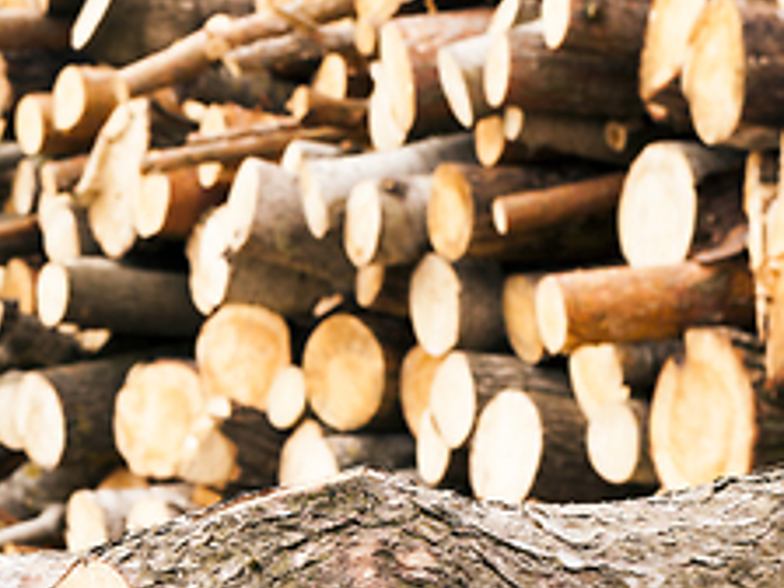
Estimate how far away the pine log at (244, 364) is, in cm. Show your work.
Endpoints: (245, 305), (246, 406)
Real size ≈ 32.0 cm
Size in the image = sqrt((246 - 245)^2 + (406 - 305)^2) = 101 px
Focal length ≈ 3280 px
Distance from the camera = focal length * real size / size in the image = 3280 * 32.0 / 101 = 1039.2 cm
